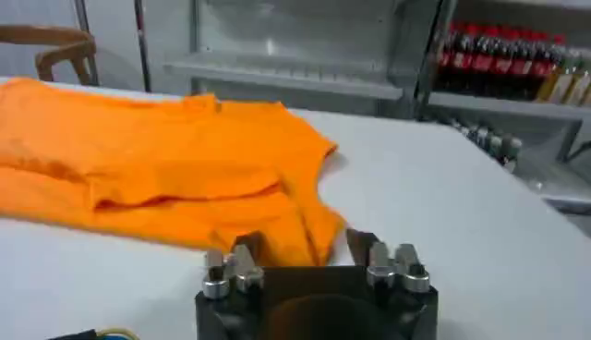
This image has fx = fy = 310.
Q: Camera-to-spot at pixel (340, 113) range?
A: About 1512 mm
Q: how far away is the spot at pixel (409, 163) from the spot at pixel (555, 181)
A: About 1375 mm
Q: How far does the camera sit from the spot at pixel (244, 174)?
A: About 308 mm
Q: The spot at pixel (132, 185) further away than the spot at pixel (480, 295)? Reply YES or NO.
A: YES
Q: the depth at the spot at pixel (555, 181)?
A: About 1345 mm
